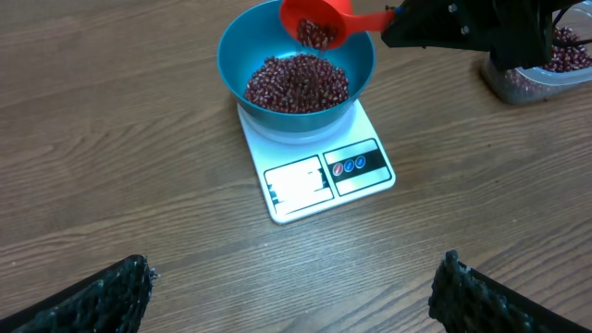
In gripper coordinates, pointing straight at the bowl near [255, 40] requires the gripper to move up.
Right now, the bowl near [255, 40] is 33.7 centimetres from the gripper tips.
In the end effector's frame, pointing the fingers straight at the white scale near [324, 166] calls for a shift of 3.1 centimetres right and 8.2 centimetres down.
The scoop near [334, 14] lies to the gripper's right.
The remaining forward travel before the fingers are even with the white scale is 24.6 centimetres.
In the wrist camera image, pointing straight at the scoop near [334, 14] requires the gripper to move up.
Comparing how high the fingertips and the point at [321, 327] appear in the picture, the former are higher.
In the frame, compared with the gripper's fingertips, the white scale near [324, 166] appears higher.
